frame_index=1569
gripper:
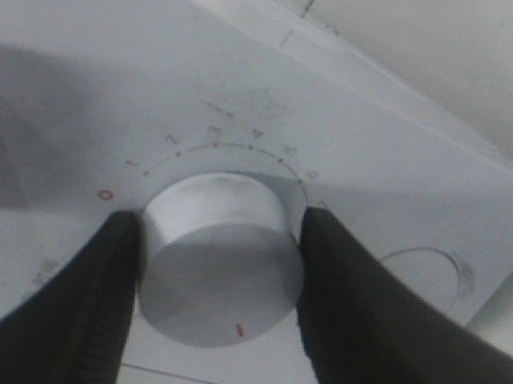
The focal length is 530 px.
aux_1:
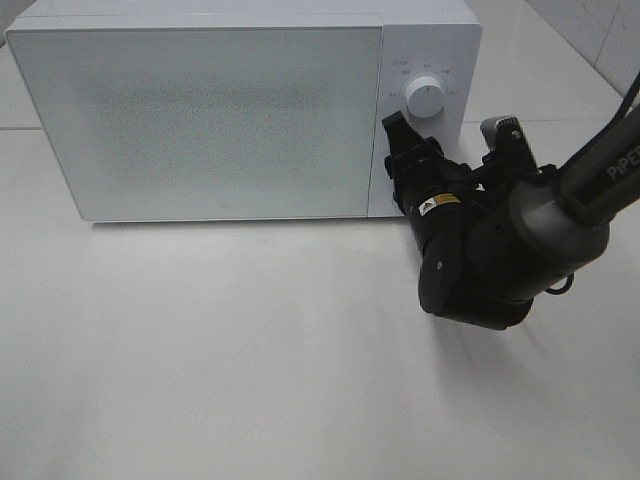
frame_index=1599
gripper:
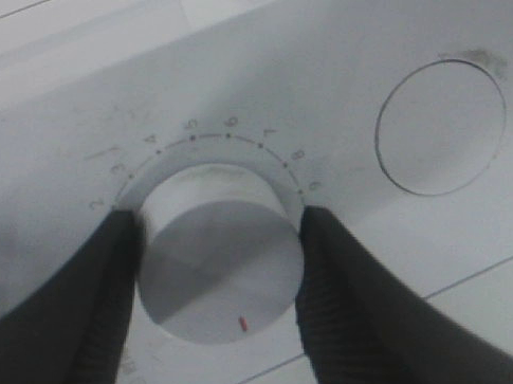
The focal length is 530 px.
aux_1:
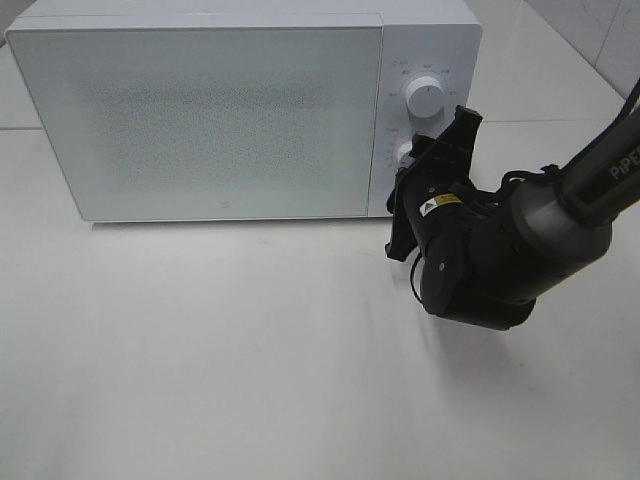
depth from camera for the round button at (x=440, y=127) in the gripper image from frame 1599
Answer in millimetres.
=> 133 mm
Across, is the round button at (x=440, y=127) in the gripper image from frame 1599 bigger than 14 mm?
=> yes
